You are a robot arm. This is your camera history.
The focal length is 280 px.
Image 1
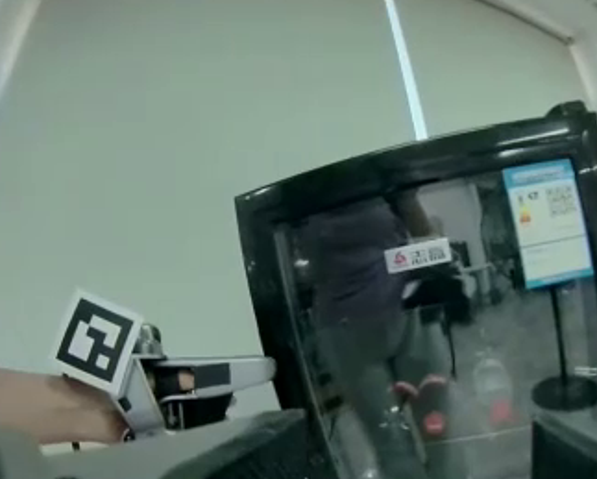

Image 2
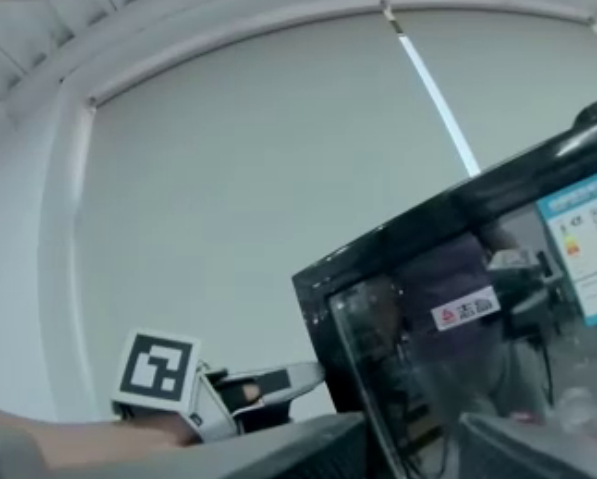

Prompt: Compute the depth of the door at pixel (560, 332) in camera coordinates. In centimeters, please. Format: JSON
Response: {"answer_cm": 14.2}

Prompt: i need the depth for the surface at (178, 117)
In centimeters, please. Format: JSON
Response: {"answer_cm": 136.1}

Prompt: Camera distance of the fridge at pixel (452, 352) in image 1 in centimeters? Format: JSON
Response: {"answer_cm": 22.0}

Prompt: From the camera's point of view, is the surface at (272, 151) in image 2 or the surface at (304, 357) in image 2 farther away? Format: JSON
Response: {"answer": "surface at (272, 151) in image 2"}

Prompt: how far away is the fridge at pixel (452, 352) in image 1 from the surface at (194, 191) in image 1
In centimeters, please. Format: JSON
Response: {"answer_cm": 92.8}

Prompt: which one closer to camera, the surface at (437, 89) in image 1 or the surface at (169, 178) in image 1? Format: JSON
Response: {"answer": "surface at (169, 178) in image 1"}

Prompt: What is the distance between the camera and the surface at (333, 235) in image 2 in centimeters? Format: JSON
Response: {"answer_cm": 101.4}

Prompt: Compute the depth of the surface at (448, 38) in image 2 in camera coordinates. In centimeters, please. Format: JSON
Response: {"answer_cm": 122.7}

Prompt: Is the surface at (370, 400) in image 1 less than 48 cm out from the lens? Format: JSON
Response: {"answer": true}

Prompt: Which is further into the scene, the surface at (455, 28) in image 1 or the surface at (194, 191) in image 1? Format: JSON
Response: {"answer": "surface at (455, 28) in image 1"}

